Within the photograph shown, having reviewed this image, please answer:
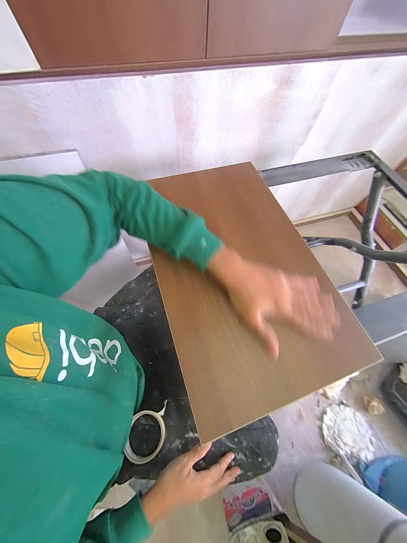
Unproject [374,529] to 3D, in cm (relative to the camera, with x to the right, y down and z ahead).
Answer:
(38.8, 58.5, 42.7)

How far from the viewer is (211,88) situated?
447mm

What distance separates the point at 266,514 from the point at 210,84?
104.8cm

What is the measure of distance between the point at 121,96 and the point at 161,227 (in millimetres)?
346

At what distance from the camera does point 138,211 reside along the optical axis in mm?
287

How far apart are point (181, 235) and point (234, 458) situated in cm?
48.8

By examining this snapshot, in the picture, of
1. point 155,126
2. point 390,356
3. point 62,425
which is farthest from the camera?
point 390,356

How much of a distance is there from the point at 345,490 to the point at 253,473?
1.211ft

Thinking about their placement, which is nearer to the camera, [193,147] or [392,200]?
[193,147]

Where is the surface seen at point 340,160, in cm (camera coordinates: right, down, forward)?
(39.7, -32.3, 54.6)

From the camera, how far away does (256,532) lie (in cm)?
45.4

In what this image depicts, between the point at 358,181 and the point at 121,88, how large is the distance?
3.772ft

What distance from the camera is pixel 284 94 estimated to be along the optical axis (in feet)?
1.676

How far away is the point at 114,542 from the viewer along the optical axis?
0.282 m

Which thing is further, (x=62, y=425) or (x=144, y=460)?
(x=144, y=460)

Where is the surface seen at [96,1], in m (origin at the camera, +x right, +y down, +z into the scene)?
(-0.197, -0.497, 0.347)

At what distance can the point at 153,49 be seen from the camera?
0.444 metres

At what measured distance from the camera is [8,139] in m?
0.399

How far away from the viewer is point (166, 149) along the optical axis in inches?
21.22

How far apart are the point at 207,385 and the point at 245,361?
6.4cm

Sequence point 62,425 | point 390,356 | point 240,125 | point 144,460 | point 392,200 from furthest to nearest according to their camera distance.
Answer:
1. point 392,200
2. point 390,356
3. point 240,125
4. point 144,460
5. point 62,425

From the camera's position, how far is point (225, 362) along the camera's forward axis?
0.281 m

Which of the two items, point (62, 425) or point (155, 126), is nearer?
point (62, 425)
